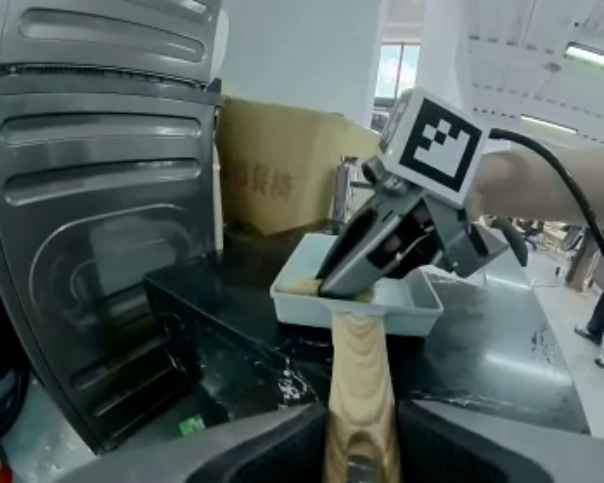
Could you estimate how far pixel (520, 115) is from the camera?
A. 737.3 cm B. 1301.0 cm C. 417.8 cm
C.
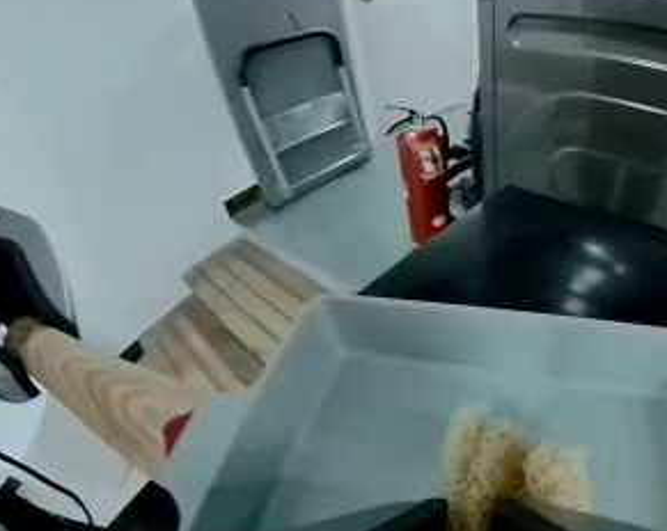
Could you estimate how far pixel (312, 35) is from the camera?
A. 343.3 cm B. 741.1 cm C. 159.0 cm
C.
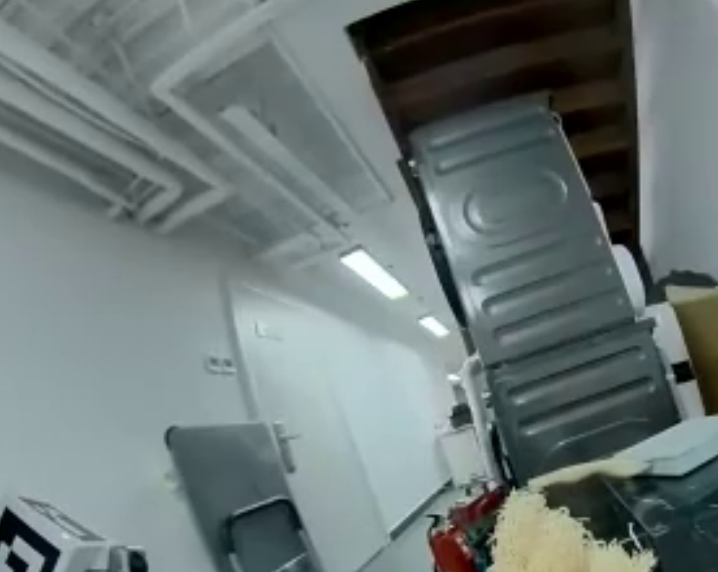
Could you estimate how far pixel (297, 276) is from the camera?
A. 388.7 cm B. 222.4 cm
A.
